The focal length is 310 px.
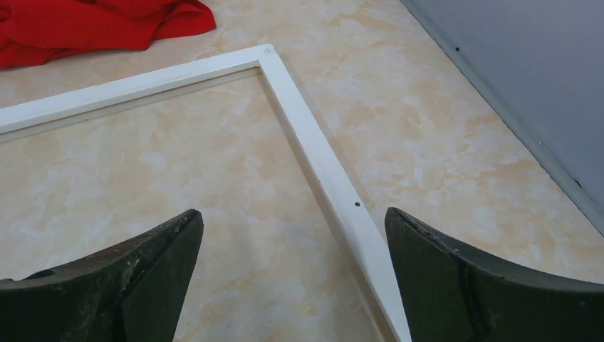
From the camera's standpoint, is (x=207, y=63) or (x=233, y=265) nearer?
(x=233, y=265)

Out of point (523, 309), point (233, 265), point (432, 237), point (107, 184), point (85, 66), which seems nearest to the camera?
point (523, 309)

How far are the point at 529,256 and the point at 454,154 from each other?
0.089 meters

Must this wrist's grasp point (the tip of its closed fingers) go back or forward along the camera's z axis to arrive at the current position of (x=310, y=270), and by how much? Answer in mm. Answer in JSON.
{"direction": "forward", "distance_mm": 52}

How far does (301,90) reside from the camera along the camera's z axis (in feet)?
0.947

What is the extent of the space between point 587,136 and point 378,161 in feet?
0.622

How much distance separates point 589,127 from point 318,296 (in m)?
0.274

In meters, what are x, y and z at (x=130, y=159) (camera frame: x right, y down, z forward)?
(-0.138, -0.011, 0.246)

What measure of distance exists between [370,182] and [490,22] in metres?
0.242

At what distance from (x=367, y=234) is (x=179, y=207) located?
0.442 ft

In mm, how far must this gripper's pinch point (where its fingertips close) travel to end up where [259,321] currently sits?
81

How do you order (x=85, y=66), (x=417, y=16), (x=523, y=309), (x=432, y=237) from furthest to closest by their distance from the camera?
(x=417, y=16), (x=85, y=66), (x=432, y=237), (x=523, y=309)

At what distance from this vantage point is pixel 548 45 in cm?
27.7

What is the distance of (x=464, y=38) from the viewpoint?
0.358 meters

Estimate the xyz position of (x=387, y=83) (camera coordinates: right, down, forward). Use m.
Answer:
(0.081, -0.086, 0.295)

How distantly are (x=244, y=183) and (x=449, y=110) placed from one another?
19.4cm

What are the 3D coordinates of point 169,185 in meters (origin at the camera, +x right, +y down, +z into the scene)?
(-0.101, 0.009, 0.234)

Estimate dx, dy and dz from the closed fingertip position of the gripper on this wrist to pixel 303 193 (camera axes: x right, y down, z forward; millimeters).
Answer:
(5, -5, 83)

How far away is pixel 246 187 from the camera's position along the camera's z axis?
23.4 cm

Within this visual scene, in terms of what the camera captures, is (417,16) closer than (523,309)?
No

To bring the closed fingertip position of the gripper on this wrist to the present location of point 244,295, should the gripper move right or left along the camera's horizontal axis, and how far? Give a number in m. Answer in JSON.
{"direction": "left", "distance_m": 0.032}

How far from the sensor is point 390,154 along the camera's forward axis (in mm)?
251

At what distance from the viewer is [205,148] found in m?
0.253

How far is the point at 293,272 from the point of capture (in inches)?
7.90

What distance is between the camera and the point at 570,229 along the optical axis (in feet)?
0.716

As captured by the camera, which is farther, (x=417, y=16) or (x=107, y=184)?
(x=417, y=16)

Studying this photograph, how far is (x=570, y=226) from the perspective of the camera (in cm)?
21.9
